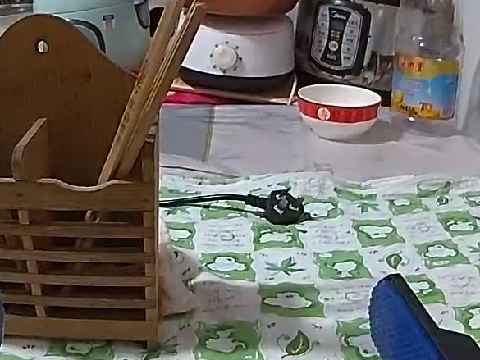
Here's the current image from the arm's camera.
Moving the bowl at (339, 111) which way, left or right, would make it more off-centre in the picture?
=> right
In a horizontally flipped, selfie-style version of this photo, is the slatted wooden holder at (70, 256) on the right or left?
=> right
